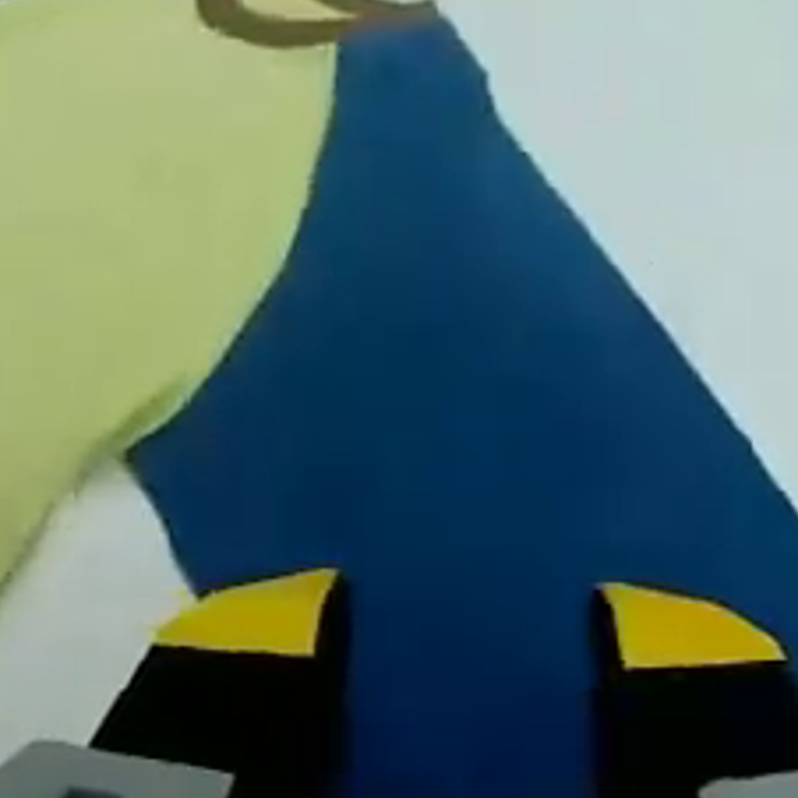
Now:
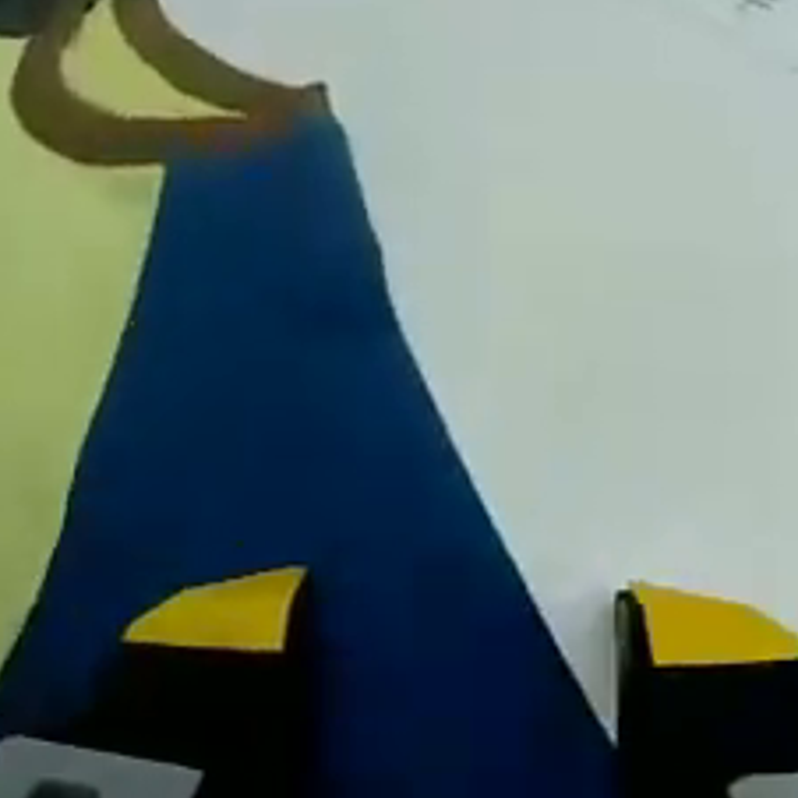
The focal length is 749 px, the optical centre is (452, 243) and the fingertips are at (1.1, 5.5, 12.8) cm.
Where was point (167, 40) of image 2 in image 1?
out of view
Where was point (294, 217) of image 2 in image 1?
[432, 97]
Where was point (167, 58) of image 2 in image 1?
out of view
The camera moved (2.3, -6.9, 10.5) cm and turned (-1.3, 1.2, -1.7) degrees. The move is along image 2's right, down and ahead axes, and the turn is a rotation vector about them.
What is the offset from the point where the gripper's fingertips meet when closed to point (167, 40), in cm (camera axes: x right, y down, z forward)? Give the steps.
Same point in image 1: out of view, so can't triangulate
Depth by eye ~ 23.5 cm
Right of the camera ~ -9.7 cm
Down from the camera ~ -6.9 cm
From the fingertips = (right, down, depth) - fingertips = (-9.7, -6.9, 23.5) - (1.1, 5.5, 12.8) = (-10.8, -12.4, 10.7) cm
If I closed now, would that point be between the fingertips? no
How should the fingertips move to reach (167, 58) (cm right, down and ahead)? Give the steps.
Same point in image 1: out of view, so can't triangulate
Depth by eye ~ 22.6 cm
Right of the camera ~ -9.3 cm
Down from the camera ~ -6.0 cm
From the fingertips = (right, down, depth) - fingertips = (-9.3, -6.0, 22.6) - (1.1, 5.5, 12.8) = (-10.4, -11.5, 9.8) cm
If I closed now, would that point be between the fingertips? no
